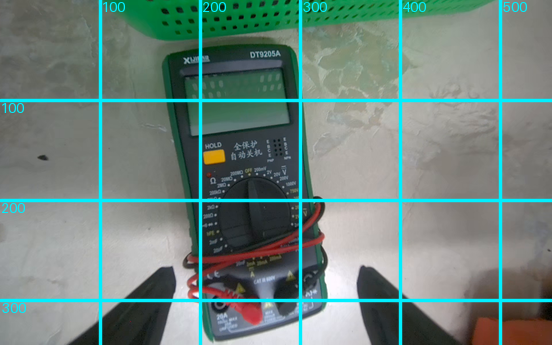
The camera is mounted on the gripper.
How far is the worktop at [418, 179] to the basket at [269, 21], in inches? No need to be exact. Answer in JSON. {"value_in": 7}
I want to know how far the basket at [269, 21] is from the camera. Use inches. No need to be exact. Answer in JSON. {"value_in": 5}
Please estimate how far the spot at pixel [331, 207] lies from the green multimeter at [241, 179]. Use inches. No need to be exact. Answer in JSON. {"value_in": 3}
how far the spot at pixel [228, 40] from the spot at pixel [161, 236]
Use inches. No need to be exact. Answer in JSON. {"value_in": 6}
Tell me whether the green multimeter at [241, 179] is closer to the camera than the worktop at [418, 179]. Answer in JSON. {"value": true}
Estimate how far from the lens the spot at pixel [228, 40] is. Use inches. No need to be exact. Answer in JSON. {"value_in": 6}
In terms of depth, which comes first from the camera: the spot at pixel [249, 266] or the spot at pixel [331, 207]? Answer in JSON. {"value": "spot at pixel [249, 266]"}
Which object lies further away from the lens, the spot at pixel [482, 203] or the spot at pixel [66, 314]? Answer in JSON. {"value": "spot at pixel [482, 203]"}
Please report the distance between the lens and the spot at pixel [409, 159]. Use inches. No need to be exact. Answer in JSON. {"value_in": 6}
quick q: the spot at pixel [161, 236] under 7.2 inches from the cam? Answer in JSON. {"value": true}
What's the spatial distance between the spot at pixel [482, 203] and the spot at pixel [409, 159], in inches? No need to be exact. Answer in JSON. {"value_in": 3}
